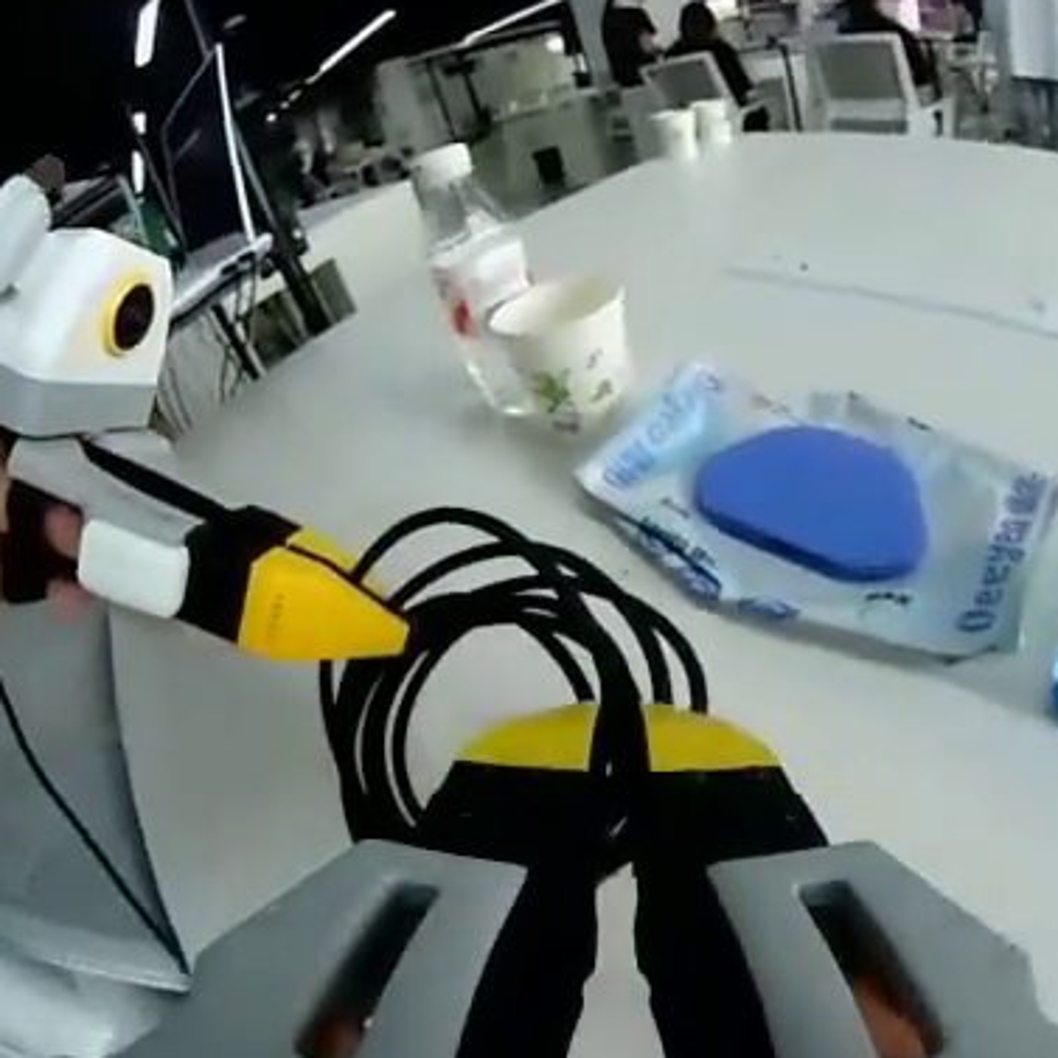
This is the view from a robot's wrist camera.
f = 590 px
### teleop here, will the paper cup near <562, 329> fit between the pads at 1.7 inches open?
No.

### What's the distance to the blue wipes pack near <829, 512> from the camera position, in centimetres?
23.9

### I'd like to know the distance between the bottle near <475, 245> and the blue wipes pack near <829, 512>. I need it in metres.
0.237

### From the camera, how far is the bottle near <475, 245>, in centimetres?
32.0

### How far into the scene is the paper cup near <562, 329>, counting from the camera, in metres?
0.287

